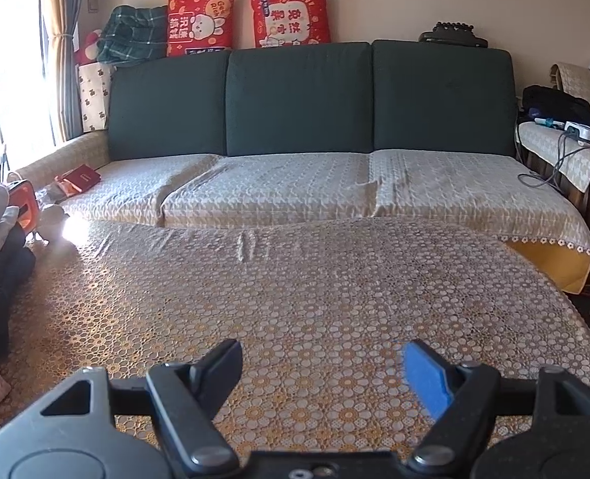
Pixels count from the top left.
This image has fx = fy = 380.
viewer distance to the spot at pixel (548, 12): 1.2 m
measured depth of the spot at pixel (175, 155): 1.5 m
lens-to-spot at pixel (168, 121) distance: 1.6 m
dist the spot at pixel (548, 12) to the spot at pixel (168, 121): 1.8 m
further back: the spot at pixel (32, 376) or the spot at pixel (195, 172): The spot at pixel (195, 172)
